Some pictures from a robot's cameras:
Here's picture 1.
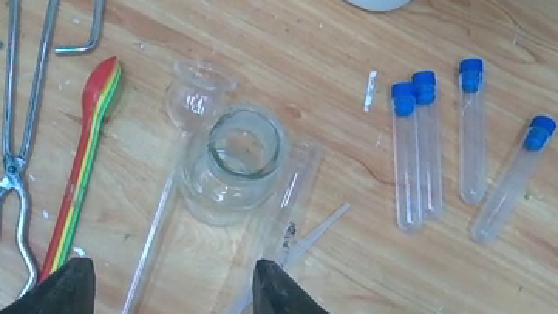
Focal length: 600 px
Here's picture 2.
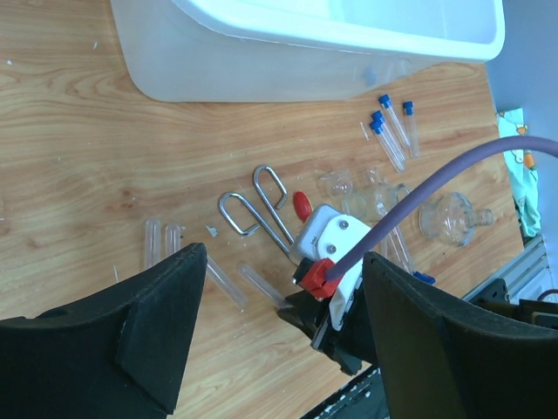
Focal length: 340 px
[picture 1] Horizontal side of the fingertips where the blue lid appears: right
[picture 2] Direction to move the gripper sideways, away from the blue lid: left.
